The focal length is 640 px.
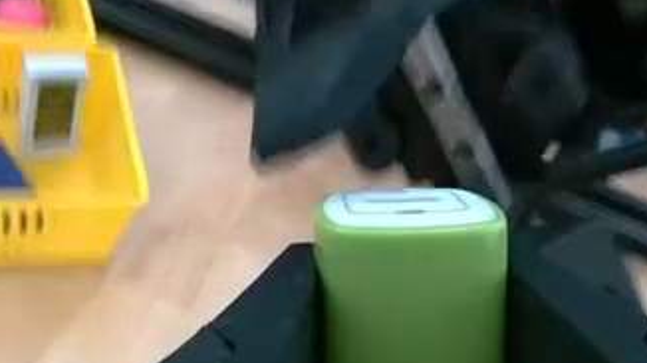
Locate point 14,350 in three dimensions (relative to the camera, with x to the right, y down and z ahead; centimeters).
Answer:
(-14.1, 7.7, 30.2)

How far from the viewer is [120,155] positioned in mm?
360

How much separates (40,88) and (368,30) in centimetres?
29.6

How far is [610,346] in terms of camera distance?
0.069m

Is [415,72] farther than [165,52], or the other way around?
[165,52]

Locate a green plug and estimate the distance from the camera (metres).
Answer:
(411, 284), 0.096 metres

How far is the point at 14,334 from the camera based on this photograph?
308 mm

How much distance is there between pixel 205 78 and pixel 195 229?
0.599ft

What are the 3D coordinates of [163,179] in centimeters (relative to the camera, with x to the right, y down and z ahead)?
(-10.4, -0.2, 42.4)

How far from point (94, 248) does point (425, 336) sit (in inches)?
10.98

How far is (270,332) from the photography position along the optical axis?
74 mm

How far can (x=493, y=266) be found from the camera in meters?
0.097

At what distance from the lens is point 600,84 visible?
0.179 metres

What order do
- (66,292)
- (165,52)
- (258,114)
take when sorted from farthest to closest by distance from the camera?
1. (165,52)
2. (66,292)
3. (258,114)

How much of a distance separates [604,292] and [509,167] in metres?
0.106

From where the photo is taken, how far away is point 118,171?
358 mm

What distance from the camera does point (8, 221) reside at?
307 millimetres

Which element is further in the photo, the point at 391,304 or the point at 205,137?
the point at 205,137
